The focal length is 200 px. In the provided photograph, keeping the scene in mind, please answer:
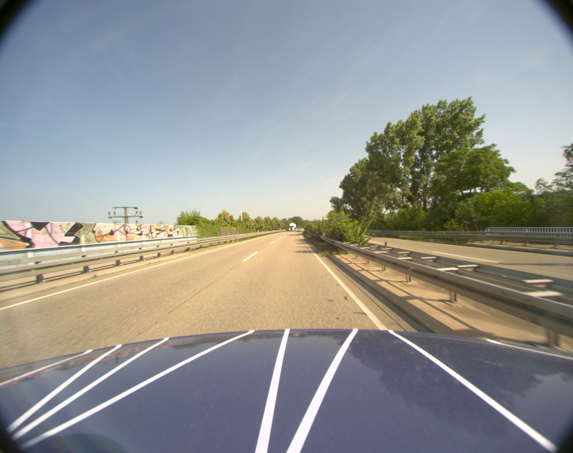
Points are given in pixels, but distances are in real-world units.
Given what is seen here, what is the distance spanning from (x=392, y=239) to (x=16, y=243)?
2957 cm

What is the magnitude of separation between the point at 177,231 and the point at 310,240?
1399 cm

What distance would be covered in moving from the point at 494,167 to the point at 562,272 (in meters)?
22.4

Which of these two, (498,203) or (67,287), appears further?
(498,203)

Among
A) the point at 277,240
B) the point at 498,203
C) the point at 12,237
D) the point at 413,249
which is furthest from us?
the point at 277,240

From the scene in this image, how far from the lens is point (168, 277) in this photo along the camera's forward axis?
727 cm

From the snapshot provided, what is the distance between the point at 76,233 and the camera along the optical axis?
9.64 meters

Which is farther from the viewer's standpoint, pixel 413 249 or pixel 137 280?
pixel 413 249

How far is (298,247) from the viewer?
1738 centimetres

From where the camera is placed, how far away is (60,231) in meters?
9.00

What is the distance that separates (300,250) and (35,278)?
12.2m

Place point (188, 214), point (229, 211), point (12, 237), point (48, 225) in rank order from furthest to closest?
point (229, 211), point (188, 214), point (48, 225), point (12, 237)

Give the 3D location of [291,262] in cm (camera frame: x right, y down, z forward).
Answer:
(21, 160, 956)

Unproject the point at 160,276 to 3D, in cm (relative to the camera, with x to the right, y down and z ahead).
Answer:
(-473, 177, 747)

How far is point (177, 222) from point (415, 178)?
129 feet

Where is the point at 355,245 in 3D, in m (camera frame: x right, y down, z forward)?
(3.74, 0.94, 11.04)

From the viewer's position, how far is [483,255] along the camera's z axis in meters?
11.4

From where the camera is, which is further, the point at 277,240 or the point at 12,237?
the point at 277,240

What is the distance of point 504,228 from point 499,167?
1146cm

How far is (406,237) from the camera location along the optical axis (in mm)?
25060

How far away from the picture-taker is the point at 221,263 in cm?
996

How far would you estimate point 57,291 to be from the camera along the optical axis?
18.6 feet

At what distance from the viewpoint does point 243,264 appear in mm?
9388
